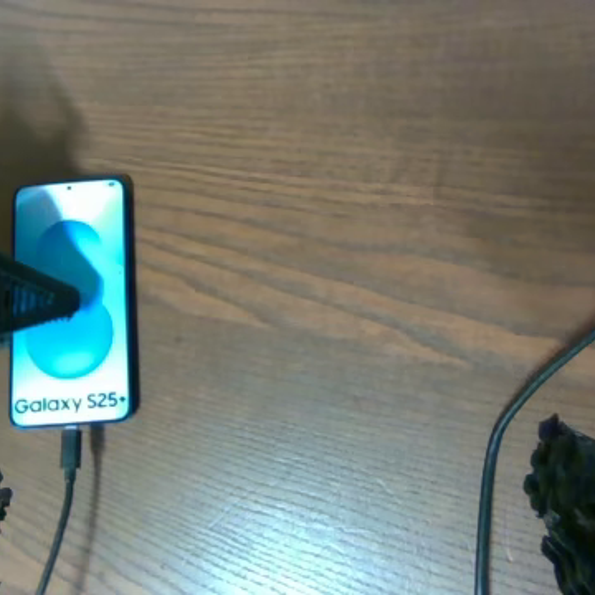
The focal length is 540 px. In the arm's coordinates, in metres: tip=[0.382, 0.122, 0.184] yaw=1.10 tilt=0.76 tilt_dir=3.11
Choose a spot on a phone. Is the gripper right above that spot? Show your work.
Phone: at (73, 354)
Where the gripper would land: (386, 452)
Gap right in the picture ≈ -0.186 m
Gap up in the picture ≈ 0.055 m
Picture right, in the arm's axes = (cos(yaw), sin(yaw)) = (cos(1.10), sin(1.10)) = (0.454, 0.891)
Picture up, in the arm's axes = (-sin(yaw), cos(yaw)) = (-0.891, 0.454)
Move = gap right × picture right + gap up × picture up = -0.186 × (0.454, 0.891) + 0.055 × (-0.891, 0.454) = (-0.133, -0.141) m
Target = tip + move = (0.382, 0.122) + (-0.133, -0.141) = (0.249, -0.019) m
Distance to move = √((-0.133)² + (-0.141)²) = 0.194 m
Lined up (within 0.02 m)? 0.194 ≥ 0.02, so no
